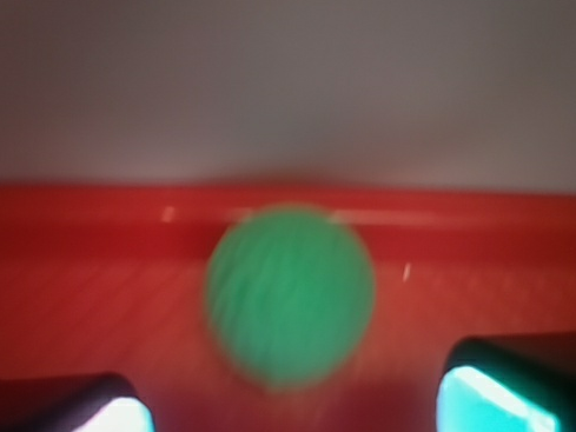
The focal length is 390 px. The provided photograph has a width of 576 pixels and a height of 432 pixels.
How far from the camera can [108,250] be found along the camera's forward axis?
13.9 centimetres

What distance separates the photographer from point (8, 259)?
0.14 m

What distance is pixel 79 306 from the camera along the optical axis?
133mm

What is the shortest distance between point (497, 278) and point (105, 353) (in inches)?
5.59

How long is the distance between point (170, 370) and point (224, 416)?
0.02 meters

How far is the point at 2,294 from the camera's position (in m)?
0.13

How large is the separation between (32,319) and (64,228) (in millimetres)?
34

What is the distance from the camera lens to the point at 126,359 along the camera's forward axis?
0.13m

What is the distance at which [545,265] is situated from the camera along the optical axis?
142mm

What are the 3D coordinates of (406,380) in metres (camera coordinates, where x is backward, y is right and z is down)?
(-0.125, 0.040, 0.055)

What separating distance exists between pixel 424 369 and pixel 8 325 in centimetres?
14.5

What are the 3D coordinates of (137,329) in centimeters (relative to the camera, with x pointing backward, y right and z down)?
(-13.0, -5.2, 3.8)

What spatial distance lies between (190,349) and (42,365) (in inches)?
1.98

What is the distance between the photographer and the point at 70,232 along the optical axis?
0.14 m

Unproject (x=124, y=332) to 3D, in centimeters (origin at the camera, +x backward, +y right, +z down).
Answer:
(-13.0, -5.6, 4.0)

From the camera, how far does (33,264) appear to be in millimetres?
137

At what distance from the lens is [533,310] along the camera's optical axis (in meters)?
0.14
